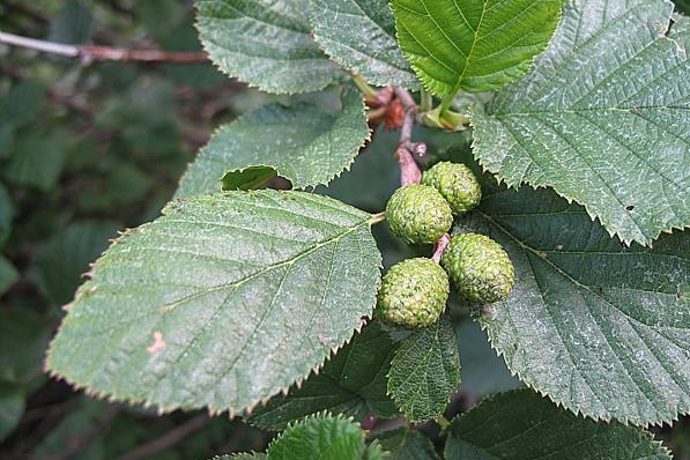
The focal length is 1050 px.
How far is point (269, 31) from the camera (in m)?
0.290
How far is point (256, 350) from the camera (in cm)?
21.5
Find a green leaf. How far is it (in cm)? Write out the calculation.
Pixel: (221, 301)
Edges: (47, 363), (376, 247)
Size in pixels = sqrt((376 - 47)^2 + (363 - 247)^2) = 349 px
True size: about 7.2 cm
Depth = focal length * true size / size in pixels = 1050 * 7.2 / 349 = 21.7 cm
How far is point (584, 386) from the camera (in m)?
0.236
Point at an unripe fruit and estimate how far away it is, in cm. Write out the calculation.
Pixel: (413, 294)
Edges: (385, 320), (440, 267)
Size in pixels = sqrt((440 - 385)^2 + (320 - 267)^2) = 76 px
True size: about 1.6 cm
Depth = focal length * true size / size in pixels = 1050 * 1.6 / 76 = 22.1 cm
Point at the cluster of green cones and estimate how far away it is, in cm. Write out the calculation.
Pixel: (453, 264)
Edges: (431, 324), (450, 162)
Size in pixels = sqrt((450 - 431)^2 + (324 - 162)^2) = 163 px
True size: about 3.6 cm
Depth = focal length * true size / size in pixels = 1050 * 3.6 / 163 = 23.2 cm
